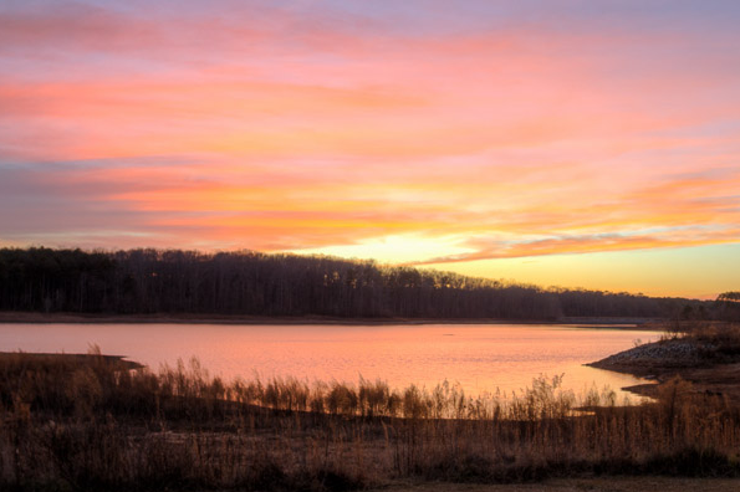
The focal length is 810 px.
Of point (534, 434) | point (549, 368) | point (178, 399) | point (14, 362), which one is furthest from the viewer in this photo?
point (549, 368)

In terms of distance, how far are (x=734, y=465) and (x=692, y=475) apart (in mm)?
902

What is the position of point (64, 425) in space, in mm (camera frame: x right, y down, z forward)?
(-5281, 3120, 15086)

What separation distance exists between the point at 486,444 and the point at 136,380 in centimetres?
1600

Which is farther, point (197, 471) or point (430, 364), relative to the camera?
point (430, 364)

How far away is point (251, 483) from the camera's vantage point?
1291cm

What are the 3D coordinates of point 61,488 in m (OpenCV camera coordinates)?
(-4.25, 3.38, 12.12)

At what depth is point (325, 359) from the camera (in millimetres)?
52499

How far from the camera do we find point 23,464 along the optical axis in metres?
12.6

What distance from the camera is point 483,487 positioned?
12.6 metres

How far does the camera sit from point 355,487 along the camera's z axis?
12884mm

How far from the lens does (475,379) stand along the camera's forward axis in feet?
131

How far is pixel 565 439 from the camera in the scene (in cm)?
1643

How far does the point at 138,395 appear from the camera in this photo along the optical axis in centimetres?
2628

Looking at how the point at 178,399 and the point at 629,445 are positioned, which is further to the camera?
the point at 178,399

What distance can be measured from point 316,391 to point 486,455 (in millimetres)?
12851

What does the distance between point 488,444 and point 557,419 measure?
3599mm

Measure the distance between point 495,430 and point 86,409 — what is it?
1272 cm

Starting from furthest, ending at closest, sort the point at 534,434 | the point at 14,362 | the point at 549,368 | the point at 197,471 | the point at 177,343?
the point at 177,343 → the point at 549,368 → the point at 14,362 → the point at 534,434 → the point at 197,471

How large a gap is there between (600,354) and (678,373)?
66.2 feet

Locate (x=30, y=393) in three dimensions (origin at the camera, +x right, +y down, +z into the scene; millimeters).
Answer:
(-9965, 4336, 25678)

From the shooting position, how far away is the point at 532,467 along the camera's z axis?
13.5 metres

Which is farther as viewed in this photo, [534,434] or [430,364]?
[430,364]
